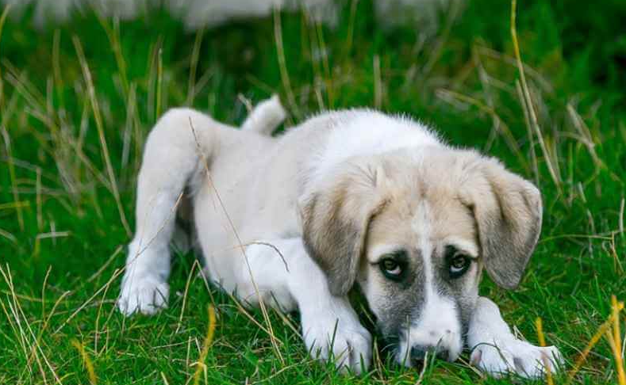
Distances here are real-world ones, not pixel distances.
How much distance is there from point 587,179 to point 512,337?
1.62 meters

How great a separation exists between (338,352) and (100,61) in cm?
339

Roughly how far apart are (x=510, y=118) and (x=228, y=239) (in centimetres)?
188

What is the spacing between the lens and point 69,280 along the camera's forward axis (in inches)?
194

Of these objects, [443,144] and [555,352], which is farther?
[443,144]

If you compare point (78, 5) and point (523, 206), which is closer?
point (523, 206)

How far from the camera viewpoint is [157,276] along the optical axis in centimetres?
495

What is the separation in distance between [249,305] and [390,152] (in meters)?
0.87

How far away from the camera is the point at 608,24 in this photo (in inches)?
248

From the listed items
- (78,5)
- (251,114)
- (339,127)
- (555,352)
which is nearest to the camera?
(555,352)

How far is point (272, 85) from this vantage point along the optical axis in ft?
21.0

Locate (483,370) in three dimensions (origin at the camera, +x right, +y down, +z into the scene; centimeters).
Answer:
(58, 61, 369)

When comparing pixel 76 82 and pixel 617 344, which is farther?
pixel 76 82

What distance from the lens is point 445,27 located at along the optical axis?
6.42 m

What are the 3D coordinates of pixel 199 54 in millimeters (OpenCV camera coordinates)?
(-728, -888, 6849)

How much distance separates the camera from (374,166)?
12.7 feet

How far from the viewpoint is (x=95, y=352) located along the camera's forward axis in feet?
13.1

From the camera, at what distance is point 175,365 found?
154 inches

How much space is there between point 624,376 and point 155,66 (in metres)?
4.12

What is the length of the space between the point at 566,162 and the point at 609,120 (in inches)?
19.9

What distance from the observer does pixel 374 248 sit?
12.1 ft

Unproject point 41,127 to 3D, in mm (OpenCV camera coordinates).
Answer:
(-1581, -377, 6209)

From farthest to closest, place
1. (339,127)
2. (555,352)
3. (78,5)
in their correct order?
(78,5) > (339,127) > (555,352)
